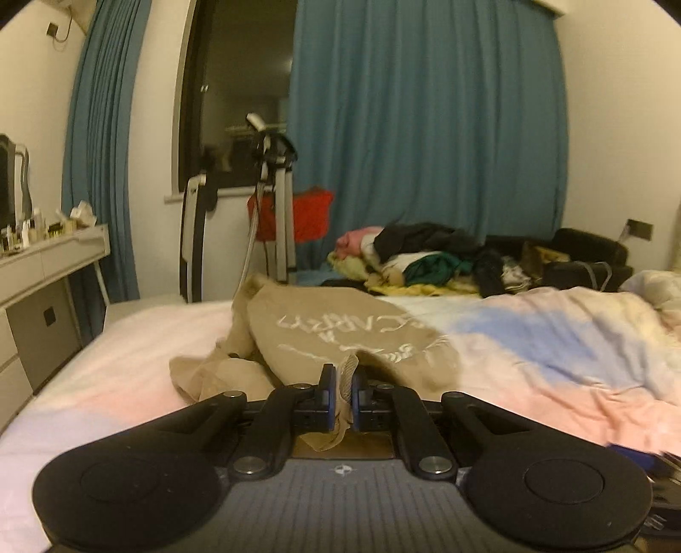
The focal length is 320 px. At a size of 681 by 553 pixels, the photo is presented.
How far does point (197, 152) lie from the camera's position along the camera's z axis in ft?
5.159

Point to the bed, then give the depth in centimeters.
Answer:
(553,366), 38.6 centimeters

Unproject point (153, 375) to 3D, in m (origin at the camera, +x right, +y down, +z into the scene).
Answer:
(-0.239, 0.095, 0.338)

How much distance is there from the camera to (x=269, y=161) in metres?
1.048

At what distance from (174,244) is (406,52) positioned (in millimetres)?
1647

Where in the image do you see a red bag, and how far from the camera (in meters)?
(307, 213), 1.203 meters

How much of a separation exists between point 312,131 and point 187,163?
784 mm

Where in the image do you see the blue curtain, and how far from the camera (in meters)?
[426, 128], 1.355 meters

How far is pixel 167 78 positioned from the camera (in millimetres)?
1295

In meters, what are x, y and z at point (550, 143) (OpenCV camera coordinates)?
(1.138, -0.863, 1.330)

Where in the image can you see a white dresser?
(47, 272)

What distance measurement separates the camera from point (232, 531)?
4.2 cm

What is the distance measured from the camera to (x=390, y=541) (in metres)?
0.042

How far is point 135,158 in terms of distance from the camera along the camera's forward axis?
1.447m

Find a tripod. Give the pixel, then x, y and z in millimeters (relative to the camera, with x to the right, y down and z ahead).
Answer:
(281, 212), at (-225, -309, 1092)

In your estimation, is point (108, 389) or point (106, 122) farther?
point (106, 122)

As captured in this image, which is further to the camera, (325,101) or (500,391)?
(325,101)

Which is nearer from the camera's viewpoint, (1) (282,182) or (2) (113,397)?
(2) (113,397)

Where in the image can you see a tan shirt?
(341, 336)

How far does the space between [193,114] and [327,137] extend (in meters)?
0.868

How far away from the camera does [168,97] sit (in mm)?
1346

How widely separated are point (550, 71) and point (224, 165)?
1996 millimetres

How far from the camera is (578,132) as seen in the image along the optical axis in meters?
1.284
